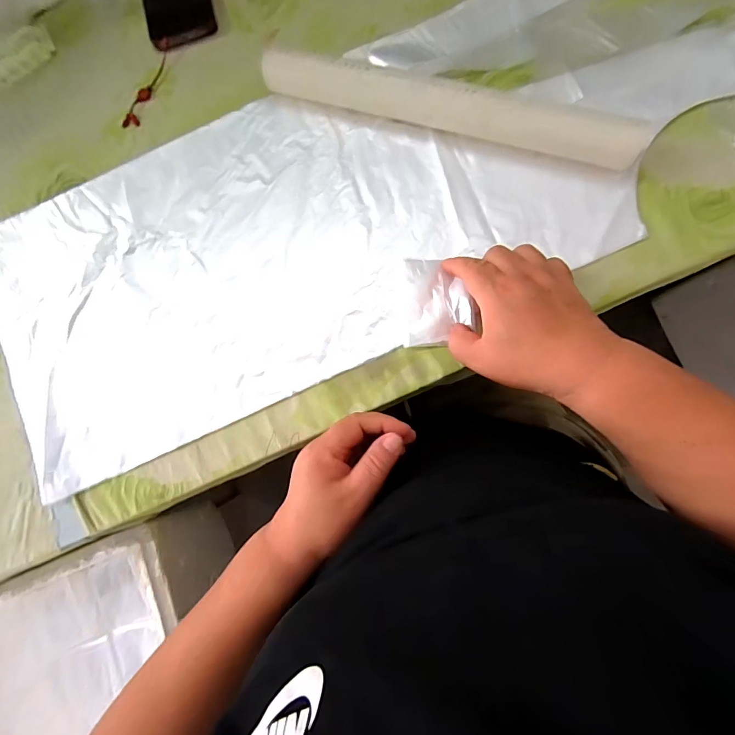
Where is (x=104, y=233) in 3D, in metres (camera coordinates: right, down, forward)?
(-0.282, -0.143, 0.400)

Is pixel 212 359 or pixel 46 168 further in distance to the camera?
pixel 46 168

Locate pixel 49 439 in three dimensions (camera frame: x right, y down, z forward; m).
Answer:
(-0.321, 0.072, 0.377)

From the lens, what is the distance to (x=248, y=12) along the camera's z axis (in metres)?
0.417

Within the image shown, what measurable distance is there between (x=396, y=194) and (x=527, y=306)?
18.4 cm

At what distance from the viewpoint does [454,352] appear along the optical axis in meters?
0.320

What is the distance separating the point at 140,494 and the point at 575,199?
0.507m

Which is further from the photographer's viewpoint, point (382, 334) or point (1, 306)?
point (1, 306)

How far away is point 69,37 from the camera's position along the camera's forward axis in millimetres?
433

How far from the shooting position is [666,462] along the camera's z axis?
250 mm

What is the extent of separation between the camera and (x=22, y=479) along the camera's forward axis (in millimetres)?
385

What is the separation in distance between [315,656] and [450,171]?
1.287 ft

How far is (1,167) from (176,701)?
56.2cm

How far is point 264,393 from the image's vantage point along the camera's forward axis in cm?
36.5

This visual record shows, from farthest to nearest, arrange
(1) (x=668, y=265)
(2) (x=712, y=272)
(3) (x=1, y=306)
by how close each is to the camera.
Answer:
(2) (x=712, y=272) → (3) (x=1, y=306) → (1) (x=668, y=265)

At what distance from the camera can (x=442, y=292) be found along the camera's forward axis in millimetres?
349

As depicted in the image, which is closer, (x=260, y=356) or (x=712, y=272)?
(x=260, y=356)

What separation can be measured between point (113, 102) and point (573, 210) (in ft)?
1.682

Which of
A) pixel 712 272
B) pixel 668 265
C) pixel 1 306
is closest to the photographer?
pixel 668 265

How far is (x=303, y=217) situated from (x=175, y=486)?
29.7 centimetres

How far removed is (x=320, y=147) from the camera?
15.29 inches

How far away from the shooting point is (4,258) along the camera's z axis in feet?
1.338

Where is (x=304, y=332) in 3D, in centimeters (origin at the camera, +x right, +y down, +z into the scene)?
(-6.3, -3.5, 36.9)
